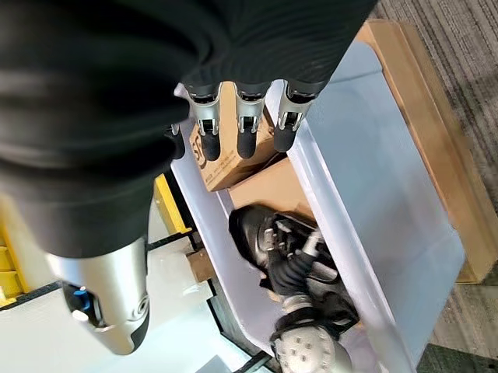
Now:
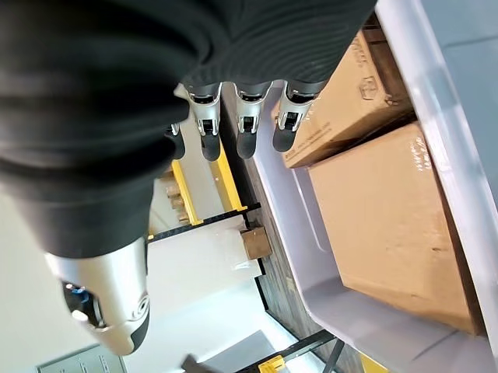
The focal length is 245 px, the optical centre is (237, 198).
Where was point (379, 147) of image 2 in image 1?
[278, 170]
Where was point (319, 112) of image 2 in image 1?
[225, 140]
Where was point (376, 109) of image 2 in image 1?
[264, 138]
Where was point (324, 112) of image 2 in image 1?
[228, 140]
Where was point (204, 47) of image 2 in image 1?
on the gripper
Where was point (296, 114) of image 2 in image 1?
on the gripper
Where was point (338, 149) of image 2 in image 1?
[250, 173]
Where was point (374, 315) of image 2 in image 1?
hidden
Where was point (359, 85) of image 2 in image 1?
hidden
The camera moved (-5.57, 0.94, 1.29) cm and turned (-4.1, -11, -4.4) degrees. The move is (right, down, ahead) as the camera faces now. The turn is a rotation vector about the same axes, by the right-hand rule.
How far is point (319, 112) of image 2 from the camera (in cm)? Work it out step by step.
In image 1: (225, 140)
Lens distortion: small
Corrected for the turn = (225, 140) rotated by (4.1, 11, 4.4) degrees = (278, 121)
Disparity in x = 278 - 319 = -41 px
Pixels from centre = 278 - 237 = 41 px
Depth = (focal length × move right - pixels from centre × move ahead) / disparity = (245 × (-5.57) - 41 × 1.29) / (-41) = (-1364.65 - 52.89) / (-41) = -1417.54 / (-41) = 34.6 cm
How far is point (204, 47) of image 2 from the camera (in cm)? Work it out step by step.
In image 1: it moves with the camera, so can't triangulate
Depth by eye ≈ 6.1 cm
